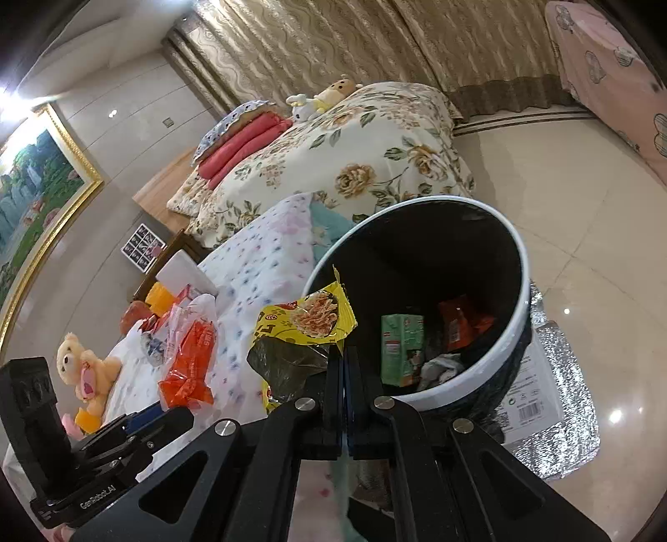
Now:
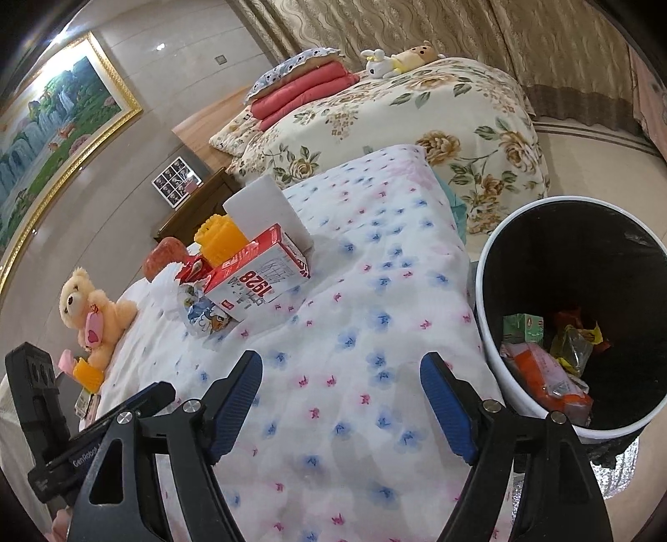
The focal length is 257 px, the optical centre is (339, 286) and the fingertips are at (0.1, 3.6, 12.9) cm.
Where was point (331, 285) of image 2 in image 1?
[220, 318]
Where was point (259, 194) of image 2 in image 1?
[175, 265]
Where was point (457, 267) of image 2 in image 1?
[286, 291]
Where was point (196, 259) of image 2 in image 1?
[152, 315]
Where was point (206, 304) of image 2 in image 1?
[157, 343]
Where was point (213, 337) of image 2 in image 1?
[164, 364]
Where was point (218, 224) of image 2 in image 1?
[157, 288]
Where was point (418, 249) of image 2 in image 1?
[264, 285]
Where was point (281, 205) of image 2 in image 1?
[190, 271]
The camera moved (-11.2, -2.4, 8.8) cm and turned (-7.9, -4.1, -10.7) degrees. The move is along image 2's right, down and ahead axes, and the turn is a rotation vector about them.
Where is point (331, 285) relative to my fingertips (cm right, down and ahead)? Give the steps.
In image 1: (220, 318)
Lens distortion: too large to triangulate
Depth ≈ 19.5 cm
Right of the camera = (x - centre x) · depth / focal length = (331 - 339) · 19.5 / 257 = -0.6 cm
Down from the camera = (y - centre y) · depth / focal length = (285 - 286) · 19.5 / 257 = -0.1 cm
Offset = (right, down, depth) - fingertips = (-0.6, -0.1, 19.5) - (0.1, 3.6, 12.9) = (-0.7, -3.7, 6.6) cm
Would the fingertips close on that exact spot? no
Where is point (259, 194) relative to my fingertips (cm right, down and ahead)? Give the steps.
In image 1: (175, 265)
Lens distortion: too large to triangulate
Depth ≈ 19.5 cm
Right of the camera ≈ -6.5 cm
Down from the camera ≈ -7.6 cm
Offset = (right, down, depth) - fingertips = (-6.5, -7.6, 19.5) - (0.1, 3.6, 12.9) = (-6.6, -11.2, 6.6) cm
Would the fingertips close on that exact spot? no
